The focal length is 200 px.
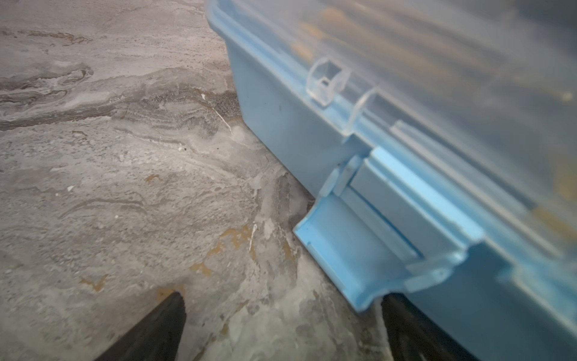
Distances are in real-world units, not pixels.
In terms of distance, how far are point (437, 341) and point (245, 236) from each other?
0.308ft

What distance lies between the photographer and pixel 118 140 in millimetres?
155

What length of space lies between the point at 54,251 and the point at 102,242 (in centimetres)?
2.5

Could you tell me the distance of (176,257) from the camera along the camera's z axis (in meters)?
0.12

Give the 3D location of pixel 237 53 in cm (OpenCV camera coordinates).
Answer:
(-2.4, -6.4, 10.5)

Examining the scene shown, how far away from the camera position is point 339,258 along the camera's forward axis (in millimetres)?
106

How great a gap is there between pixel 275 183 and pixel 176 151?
0.08 meters

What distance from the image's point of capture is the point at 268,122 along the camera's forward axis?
0.417 feet

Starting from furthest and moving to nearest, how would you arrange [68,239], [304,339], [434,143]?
[68,239] → [304,339] → [434,143]

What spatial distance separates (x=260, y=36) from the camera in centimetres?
9.1

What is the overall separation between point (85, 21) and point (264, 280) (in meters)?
0.34

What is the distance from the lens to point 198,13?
0.808 feet

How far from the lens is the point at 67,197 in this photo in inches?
5.21

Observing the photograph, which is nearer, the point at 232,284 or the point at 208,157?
the point at 232,284

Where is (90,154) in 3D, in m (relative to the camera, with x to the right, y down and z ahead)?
(-0.141, -0.022, 0.148)

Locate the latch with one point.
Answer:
(352,250)

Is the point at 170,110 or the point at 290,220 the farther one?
the point at 170,110

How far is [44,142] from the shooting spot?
15.3cm
